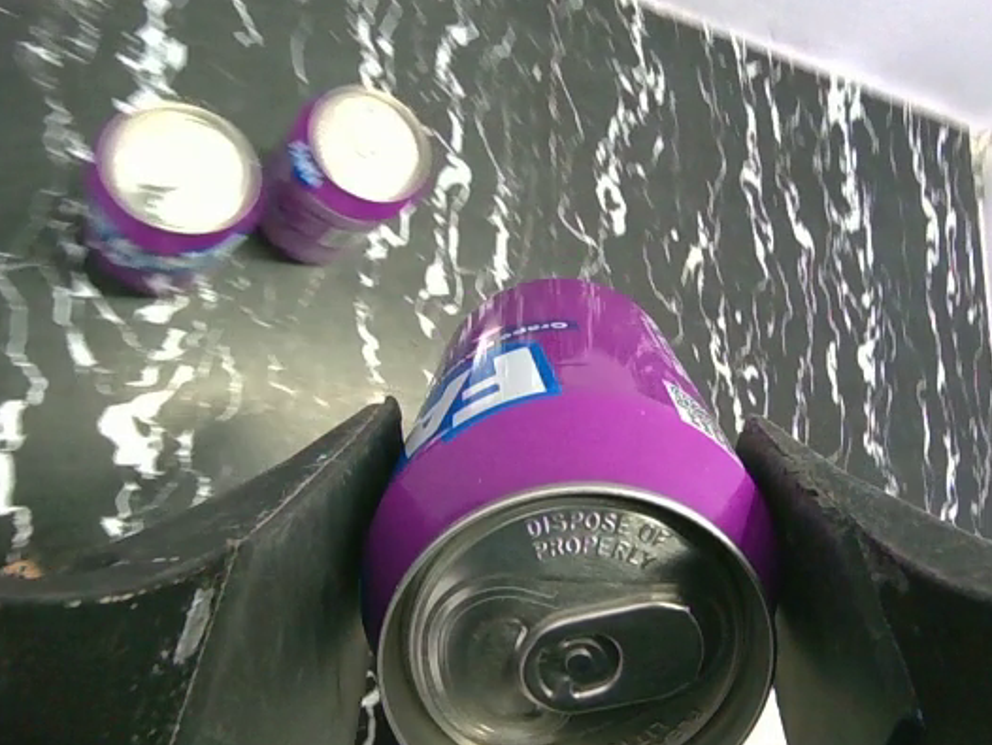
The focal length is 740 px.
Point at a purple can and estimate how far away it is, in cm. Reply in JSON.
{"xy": [568, 579], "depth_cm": 9.9}
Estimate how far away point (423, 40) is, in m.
0.487
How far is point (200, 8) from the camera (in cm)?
41.0
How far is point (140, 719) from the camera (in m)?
0.061
